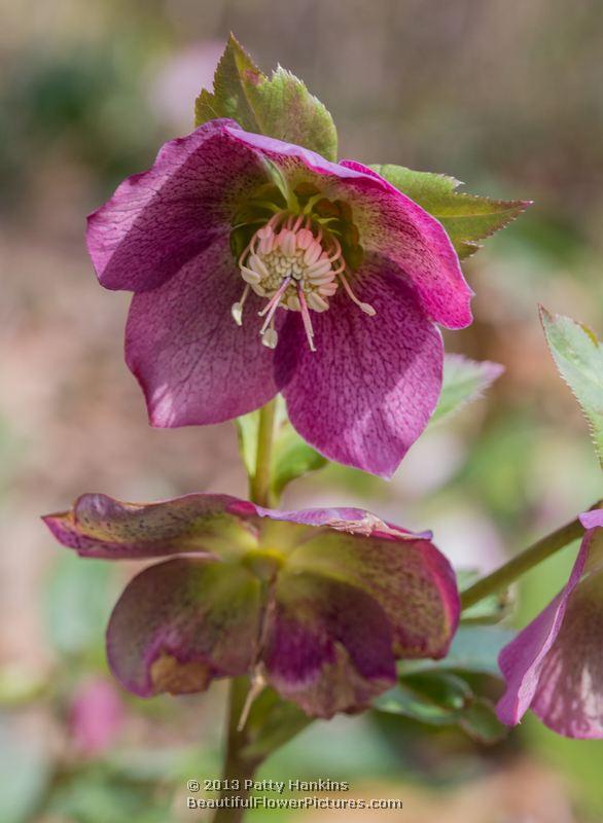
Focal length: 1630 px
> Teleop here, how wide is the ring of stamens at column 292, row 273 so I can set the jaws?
22 mm
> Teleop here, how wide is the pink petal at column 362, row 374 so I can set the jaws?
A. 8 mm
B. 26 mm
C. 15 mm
B
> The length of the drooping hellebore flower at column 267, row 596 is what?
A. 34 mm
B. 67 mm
B
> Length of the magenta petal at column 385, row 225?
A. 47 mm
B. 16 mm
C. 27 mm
A
